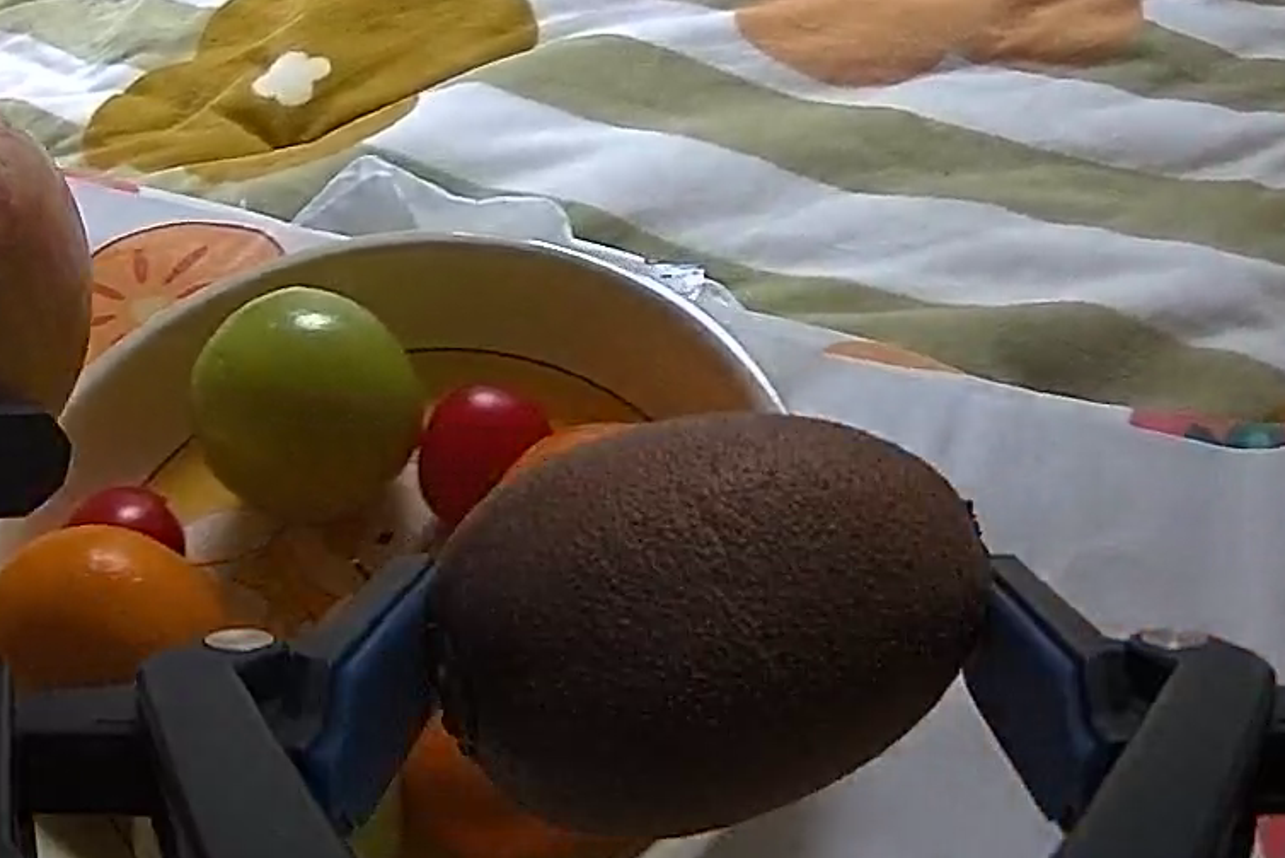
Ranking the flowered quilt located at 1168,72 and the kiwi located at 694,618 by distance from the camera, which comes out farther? flowered quilt
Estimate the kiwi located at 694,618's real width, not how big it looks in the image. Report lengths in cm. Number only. 5.6
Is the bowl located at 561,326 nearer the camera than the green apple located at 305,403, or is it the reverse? green apple
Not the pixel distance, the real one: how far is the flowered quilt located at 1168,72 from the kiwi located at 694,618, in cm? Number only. 69.9
